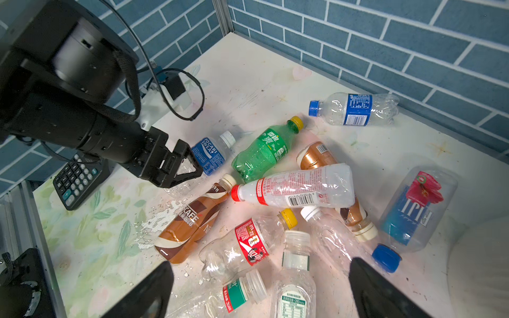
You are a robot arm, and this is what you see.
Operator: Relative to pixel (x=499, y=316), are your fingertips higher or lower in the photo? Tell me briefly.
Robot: In the photo, the fingertips appear higher than pixel (x=499, y=316).
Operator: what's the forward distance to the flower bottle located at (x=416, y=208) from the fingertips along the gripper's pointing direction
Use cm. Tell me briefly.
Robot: Still 13.9 cm.
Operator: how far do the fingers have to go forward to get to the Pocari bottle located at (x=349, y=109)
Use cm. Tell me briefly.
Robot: Roughly 28.9 cm.
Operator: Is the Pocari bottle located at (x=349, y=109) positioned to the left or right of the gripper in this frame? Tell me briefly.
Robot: Pretty sure it's right.
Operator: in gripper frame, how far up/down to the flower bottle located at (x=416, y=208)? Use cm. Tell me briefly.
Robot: Go 7.6 cm down.
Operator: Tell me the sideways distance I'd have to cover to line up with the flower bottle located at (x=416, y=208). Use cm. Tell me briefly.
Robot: I'd say 22.6 cm to the right.
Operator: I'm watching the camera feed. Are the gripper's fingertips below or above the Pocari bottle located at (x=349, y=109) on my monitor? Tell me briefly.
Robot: The gripper's fingertips appear below the Pocari bottle located at (x=349, y=109) in the photo.
